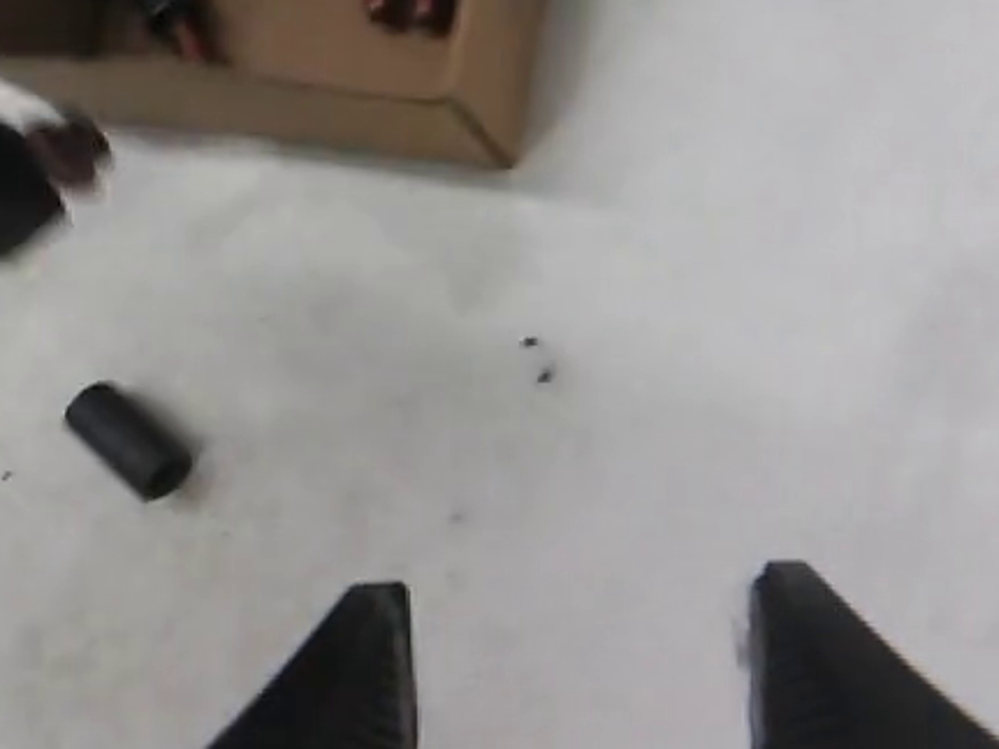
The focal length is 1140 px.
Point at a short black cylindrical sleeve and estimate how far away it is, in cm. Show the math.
Location: (130, 439)
Endpoints: (81, 390), (182, 486)
Size in the image = sqrt((182 - 81)^2 + (486 - 390)^2) = 139 px
Actual size: about 4.0 cm
Distance from the camera = focal length * actual size / size in the image = 1140 * 4.0 / 139 = 32.8 cm
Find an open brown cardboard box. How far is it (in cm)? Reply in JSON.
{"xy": [281, 100], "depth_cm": 29.3}
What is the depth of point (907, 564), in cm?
27.9
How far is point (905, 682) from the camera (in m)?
0.091
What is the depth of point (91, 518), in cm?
32.6
